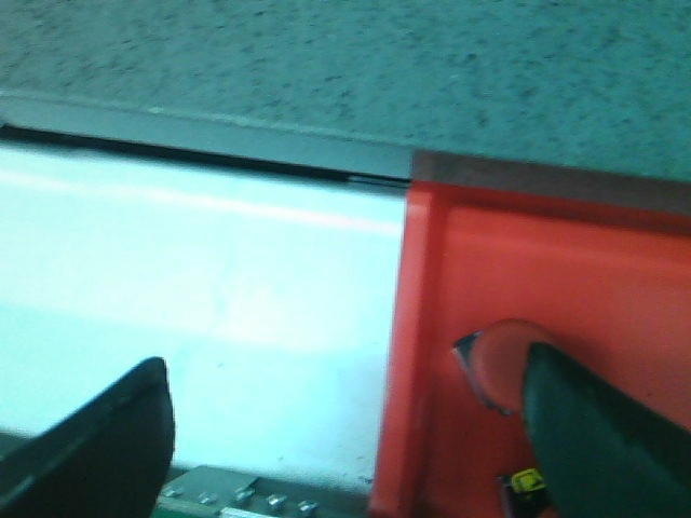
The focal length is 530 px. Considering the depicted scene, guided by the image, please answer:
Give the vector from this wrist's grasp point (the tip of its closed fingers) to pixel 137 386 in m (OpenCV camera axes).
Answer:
(-0.040, -0.006, -0.019)

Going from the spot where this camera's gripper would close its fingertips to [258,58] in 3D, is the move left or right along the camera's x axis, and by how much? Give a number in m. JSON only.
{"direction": "left", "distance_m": 0.041}

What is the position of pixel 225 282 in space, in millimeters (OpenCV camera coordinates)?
(-73, 20, 312)

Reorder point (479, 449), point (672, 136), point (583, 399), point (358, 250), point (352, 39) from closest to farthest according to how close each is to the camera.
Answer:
point (583, 399) < point (672, 136) < point (352, 39) < point (479, 449) < point (358, 250)

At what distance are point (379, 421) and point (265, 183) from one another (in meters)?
0.15

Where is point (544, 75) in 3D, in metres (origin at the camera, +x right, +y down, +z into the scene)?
(0.082, -0.072, 0.222)

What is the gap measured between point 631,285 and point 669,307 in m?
0.02

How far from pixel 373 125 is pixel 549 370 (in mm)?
147

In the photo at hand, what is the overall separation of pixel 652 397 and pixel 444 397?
10.6 centimetres

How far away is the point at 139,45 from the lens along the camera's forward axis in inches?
9.59

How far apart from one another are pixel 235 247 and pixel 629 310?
0.730 feet

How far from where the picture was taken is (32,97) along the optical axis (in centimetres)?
24.4

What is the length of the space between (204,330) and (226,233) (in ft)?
0.19

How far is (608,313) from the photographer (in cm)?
28.6

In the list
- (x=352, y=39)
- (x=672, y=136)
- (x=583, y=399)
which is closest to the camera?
(x=583, y=399)

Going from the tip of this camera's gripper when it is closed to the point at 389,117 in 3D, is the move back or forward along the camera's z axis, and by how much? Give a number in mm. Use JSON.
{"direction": "forward", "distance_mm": 108}

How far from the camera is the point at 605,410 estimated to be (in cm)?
8.6

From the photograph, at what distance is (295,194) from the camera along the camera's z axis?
12.58 inches

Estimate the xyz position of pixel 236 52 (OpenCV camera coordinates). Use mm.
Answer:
(-50, -88, 238)

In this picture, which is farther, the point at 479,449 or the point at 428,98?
the point at 479,449

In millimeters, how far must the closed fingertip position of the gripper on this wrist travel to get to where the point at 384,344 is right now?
180

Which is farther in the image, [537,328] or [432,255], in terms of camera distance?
[432,255]

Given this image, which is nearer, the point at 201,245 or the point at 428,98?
the point at 428,98

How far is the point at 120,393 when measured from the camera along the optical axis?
9.6 centimetres

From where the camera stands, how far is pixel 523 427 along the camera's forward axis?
0.28 meters

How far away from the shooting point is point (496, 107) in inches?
8.71

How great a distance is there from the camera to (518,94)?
22.2 centimetres
